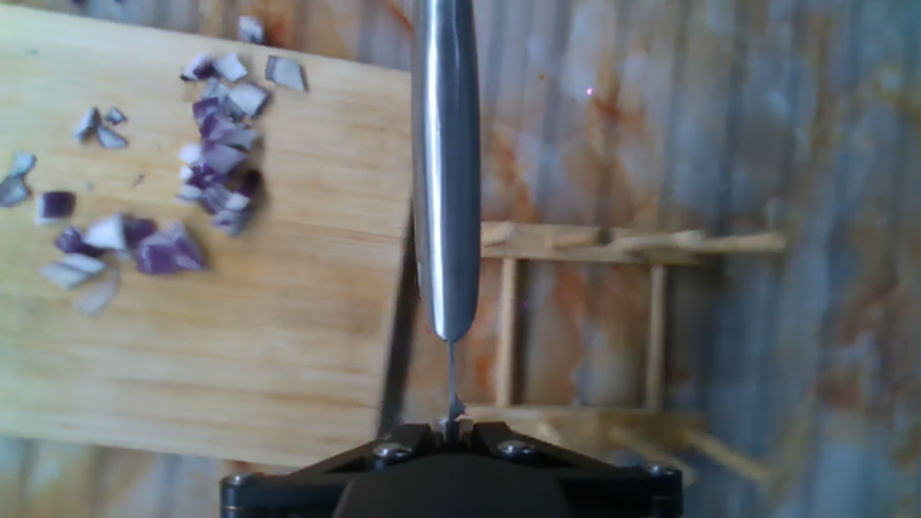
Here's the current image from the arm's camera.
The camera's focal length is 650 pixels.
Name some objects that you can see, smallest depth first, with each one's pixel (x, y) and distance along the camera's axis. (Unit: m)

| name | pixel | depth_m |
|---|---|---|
| chopped red onion piece | [13, 190] | 0.355 |
| chopped red onion piece | [223, 158] | 0.355 |
| chopped red onion piece | [23, 163] | 0.356 |
| chopped red onion piece | [51, 206] | 0.357 |
| chopped red onion piece | [71, 241] | 0.358 |
| chopped red onion piece | [65, 276] | 0.358 |
| chopped red onion piece | [107, 233] | 0.358 |
| chopped red onion piece | [91, 120] | 0.360 |
| chopped red onion piece | [100, 295] | 0.361 |
| chopped red onion piece | [108, 138] | 0.361 |
| chopped red onion piece | [202, 66] | 0.362 |
| chopped red onion piece | [189, 153] | 0.362 |
| chopped red onion piece | [156, 255] | 0.362 |
| chopped red onion piece | [229, 66] | 0.365 |
| chopped red onion piece | [251, 100] | 0.367 |
| chopped red onion piece | [287, 72] | 0.369 |
| wooden cutting board | [275, 353] | 0.373 |
| chopped red onion piece | [251, 29] | 0.381 |
| wooden rack | [654, 433] | 0.400 |

